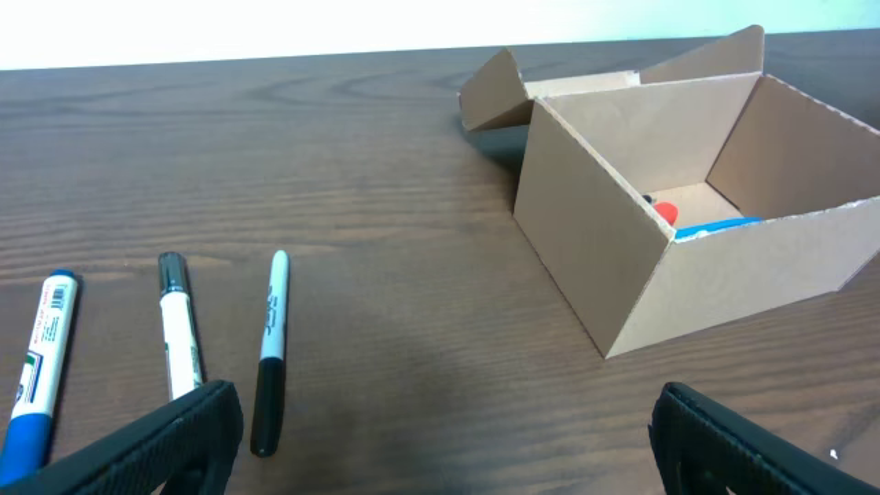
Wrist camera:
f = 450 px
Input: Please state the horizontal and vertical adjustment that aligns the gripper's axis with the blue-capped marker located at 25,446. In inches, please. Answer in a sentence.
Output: In the gripper frame, pointing the fingers straight at the blue-capped marker located at 25,446 calls for a shift of 7.5 inches to the left and 3.9 inches down.
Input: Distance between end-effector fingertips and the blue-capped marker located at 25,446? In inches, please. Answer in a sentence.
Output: The Euclidean distance from the gripper fingertips to the blue-capped marker located at 25,446 is 8.9 inches.
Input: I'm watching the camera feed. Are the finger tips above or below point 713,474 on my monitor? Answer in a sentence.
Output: In the image, the finger tips are above point 713,474.
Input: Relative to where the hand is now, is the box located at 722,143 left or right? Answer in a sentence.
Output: In the photo, the box located at 722,143 is found to the right of the gripper.
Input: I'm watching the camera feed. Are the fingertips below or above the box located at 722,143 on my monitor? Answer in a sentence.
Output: The fingertips appear below the box located at 722,143 in the photo.
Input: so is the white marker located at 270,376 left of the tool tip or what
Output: Yes.
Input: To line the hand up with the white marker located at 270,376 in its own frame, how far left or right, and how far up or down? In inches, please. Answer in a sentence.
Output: The alignment correction needed for the white marker located at 270,376 in gripper coordinates is 3.6 inches to the left and 3.6 inches down.
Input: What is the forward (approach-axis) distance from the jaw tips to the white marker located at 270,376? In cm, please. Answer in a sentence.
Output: The white marker located at 270,376 lies ahead of the gripper tips, along the gripper axis, by 11.1 centimetres.
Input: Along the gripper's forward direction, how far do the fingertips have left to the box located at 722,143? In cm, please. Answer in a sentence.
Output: Along the tool axis, the box located at 722,143 sits beyond the tool tip by 29.4 centimetres.
